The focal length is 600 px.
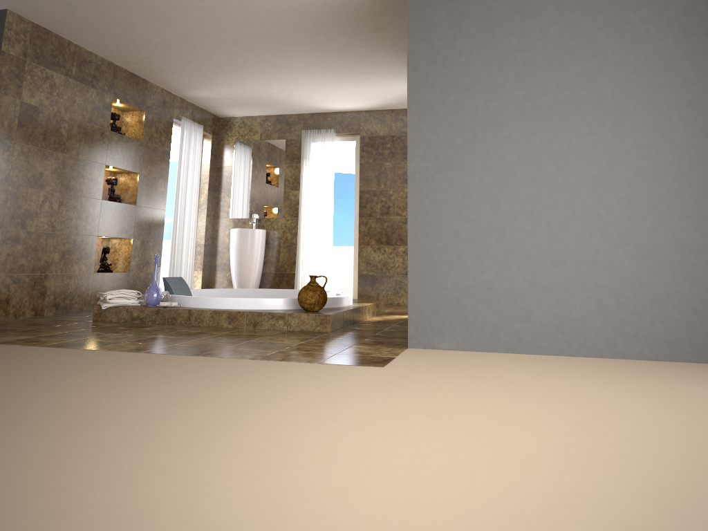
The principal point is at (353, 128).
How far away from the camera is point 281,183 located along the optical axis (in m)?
8.09

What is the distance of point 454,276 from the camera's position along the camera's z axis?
3597mm

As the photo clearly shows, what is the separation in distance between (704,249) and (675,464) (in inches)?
82.5

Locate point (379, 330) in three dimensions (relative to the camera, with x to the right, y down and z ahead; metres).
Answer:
(0.19, 1.52, 4.47)

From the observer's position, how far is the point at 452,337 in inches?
139

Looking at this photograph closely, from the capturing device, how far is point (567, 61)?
3.71m

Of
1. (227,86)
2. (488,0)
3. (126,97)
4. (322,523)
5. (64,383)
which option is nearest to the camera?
(322,523)

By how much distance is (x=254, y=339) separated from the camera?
3.87 m

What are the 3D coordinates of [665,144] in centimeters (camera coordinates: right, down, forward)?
(181, 10, 346)

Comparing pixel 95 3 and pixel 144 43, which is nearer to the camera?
pixel 95 3

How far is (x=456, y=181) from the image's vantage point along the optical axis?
372cm

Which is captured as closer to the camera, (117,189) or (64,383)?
(64,383)

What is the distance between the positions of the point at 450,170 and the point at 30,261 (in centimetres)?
371

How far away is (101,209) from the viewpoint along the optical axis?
600cm

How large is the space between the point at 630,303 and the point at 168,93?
5642 mm

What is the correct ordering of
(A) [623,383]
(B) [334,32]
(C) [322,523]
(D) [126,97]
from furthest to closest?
1. (D) [126,97]
2. (B) [334,32]
3. (A) [623,383]
4. (C) [322,523]

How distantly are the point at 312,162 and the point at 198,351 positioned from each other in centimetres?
480

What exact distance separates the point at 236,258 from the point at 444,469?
6393mm

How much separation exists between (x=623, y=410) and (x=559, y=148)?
176cm

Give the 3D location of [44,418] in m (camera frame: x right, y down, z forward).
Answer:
(-0.97, 0.91, 1.87)

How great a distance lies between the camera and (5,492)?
1.27 meters

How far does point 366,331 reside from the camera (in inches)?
174

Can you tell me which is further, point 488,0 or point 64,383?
point 488,0
